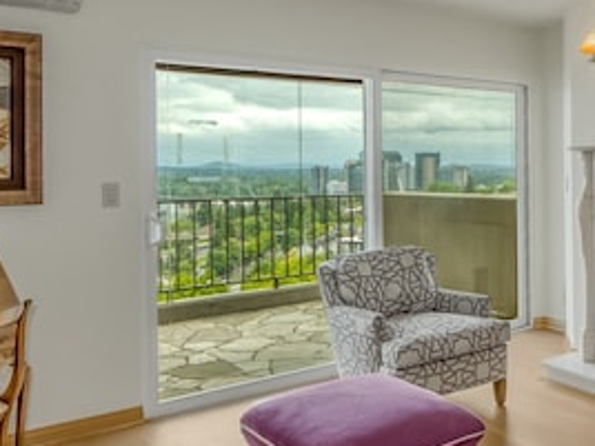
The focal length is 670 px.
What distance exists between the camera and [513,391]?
385 cm

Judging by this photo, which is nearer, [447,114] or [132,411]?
[132,411]

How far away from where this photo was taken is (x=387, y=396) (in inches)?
92.1

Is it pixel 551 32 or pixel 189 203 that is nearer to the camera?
pixel 189 203

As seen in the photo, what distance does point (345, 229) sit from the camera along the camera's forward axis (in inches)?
174

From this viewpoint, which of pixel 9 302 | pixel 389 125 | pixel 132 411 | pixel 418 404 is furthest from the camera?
pixel 389 125

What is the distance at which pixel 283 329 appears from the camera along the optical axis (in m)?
4.43

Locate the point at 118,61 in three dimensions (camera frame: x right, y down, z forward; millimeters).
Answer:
(-892, -846, 3611)

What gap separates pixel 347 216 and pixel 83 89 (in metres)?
1.75

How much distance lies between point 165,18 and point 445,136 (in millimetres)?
2108

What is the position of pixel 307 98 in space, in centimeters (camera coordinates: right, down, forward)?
(8, -79, 422)

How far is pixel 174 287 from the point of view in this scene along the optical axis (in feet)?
13.4

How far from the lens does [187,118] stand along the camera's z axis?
3.91 meters

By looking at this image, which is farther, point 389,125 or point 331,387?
point 389,125

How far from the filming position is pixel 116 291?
3.68 metres

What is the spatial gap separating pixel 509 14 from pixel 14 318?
3.64 m

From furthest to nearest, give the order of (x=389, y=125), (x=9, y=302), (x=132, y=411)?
1. (x=389, y=125)
2. (x=132, y=411)
3. (x=9, y=302)

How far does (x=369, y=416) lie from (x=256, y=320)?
226 cm

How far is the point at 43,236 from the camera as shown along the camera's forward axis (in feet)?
11.5

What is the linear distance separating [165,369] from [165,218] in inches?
35.1

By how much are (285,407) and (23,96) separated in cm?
203

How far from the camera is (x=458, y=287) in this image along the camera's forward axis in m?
4.96

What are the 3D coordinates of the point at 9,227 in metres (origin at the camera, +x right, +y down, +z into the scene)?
(-1.31, 0.01, 3.43)
